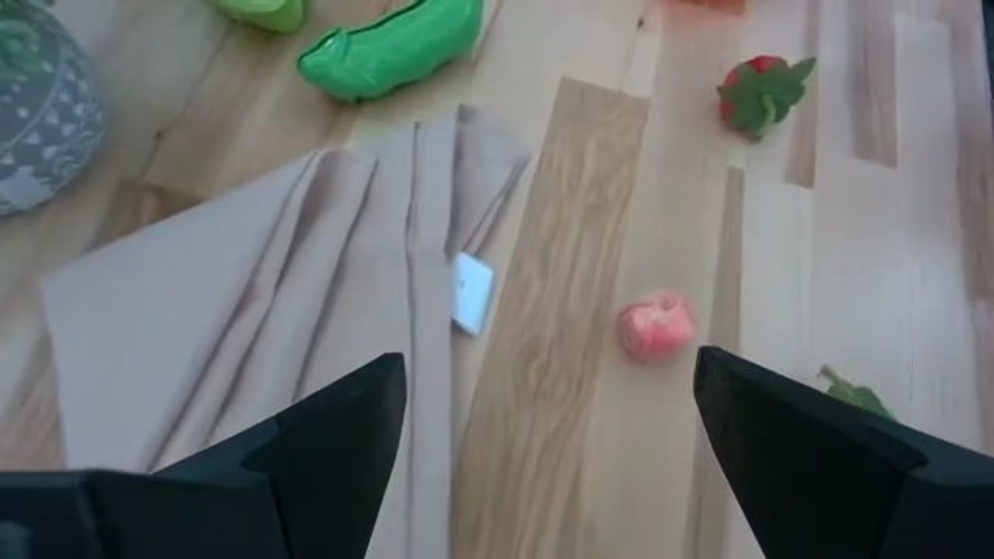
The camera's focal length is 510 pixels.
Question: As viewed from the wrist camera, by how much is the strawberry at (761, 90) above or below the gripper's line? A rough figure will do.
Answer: up by 0.06 metres

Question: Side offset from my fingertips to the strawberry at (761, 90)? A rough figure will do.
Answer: right by 0.11 metres

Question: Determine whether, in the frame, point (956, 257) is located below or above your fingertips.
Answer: above

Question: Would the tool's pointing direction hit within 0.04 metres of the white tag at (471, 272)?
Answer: yes

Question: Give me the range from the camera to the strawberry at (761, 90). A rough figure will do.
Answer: approx. 0.23 metres

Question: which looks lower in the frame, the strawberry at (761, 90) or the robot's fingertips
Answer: the robot's fingertips

